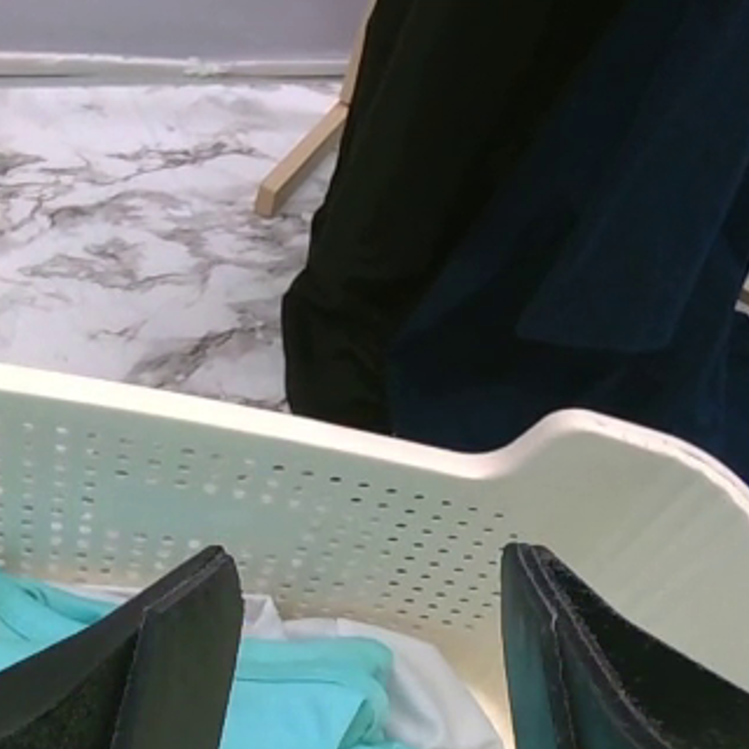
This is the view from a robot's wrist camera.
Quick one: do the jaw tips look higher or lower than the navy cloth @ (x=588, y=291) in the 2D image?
lower
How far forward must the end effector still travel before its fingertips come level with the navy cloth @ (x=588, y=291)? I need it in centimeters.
22.1
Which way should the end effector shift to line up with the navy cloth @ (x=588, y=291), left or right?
right
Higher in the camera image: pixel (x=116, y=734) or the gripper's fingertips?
the gripper's fingertips
